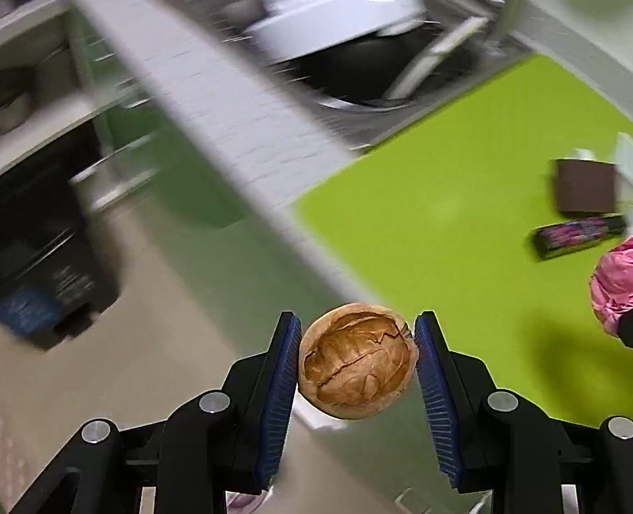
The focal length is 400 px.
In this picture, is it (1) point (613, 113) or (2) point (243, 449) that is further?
(1) point (613, 113)

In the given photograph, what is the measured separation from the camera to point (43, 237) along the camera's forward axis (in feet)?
2.505

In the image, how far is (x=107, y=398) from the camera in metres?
0.958

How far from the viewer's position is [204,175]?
0.382m

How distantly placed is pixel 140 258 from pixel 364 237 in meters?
1.067

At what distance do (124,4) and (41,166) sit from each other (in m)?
0.616

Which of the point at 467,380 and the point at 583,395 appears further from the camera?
the point at 583,395

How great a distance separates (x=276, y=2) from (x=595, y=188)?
1.546ft

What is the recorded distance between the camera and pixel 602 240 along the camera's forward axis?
301 mm

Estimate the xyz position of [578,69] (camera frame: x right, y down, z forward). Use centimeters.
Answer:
(40.7, -29.0, 48.1)

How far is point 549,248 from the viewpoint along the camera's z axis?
27.9 centimetres

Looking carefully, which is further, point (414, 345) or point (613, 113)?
point (613, 113)

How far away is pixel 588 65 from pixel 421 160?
407 mm

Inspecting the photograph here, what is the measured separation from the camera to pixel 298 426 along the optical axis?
97.6cm

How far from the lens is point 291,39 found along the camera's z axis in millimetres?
411

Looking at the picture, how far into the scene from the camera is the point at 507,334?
0.260 meters

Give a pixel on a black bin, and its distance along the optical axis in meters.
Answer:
(32, 269), 0.742 meters

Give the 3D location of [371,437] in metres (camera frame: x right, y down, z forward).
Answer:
(0.077, 0.274, 0.562)

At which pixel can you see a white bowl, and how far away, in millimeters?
(340, 13), 385 millimeters
